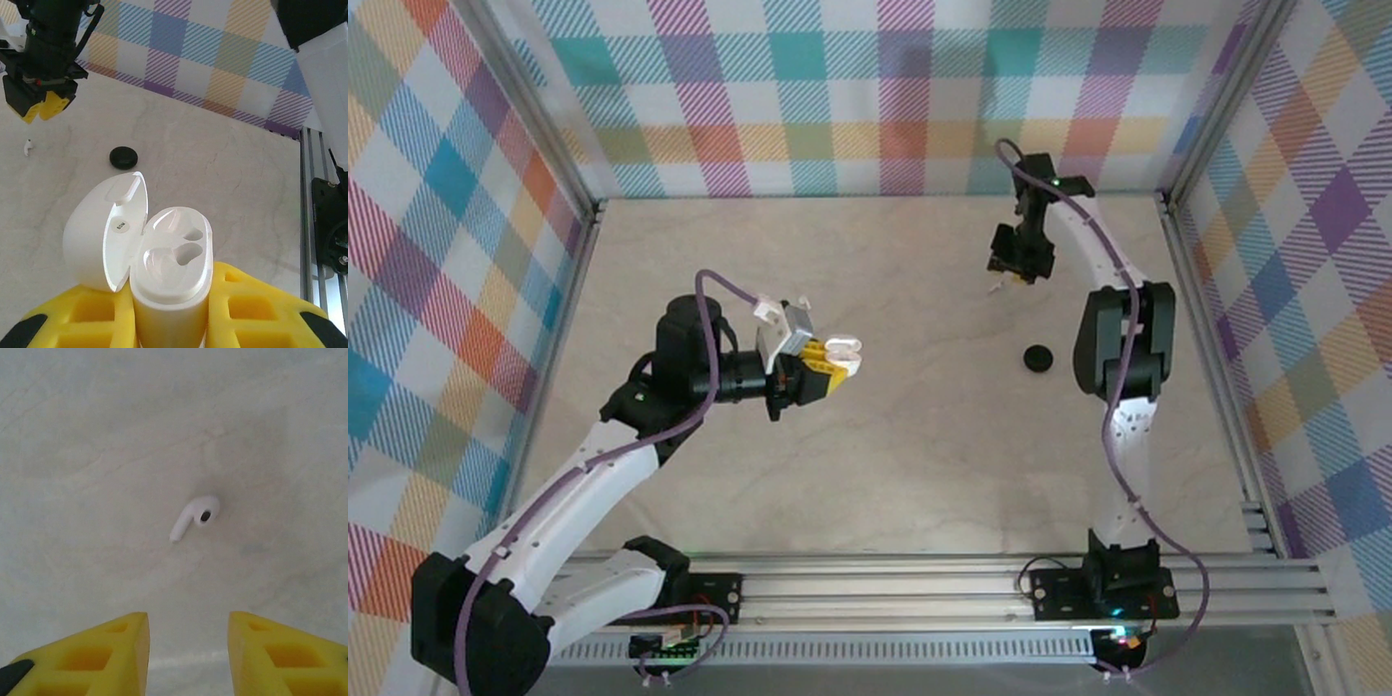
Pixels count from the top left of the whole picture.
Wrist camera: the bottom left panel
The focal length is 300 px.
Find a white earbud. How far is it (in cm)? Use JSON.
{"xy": [196, 516], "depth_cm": 15.0}
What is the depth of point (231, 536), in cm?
15.2
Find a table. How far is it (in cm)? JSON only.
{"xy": [57, 422], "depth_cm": 15.6}
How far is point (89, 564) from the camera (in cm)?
17.4
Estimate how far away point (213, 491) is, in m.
0.15
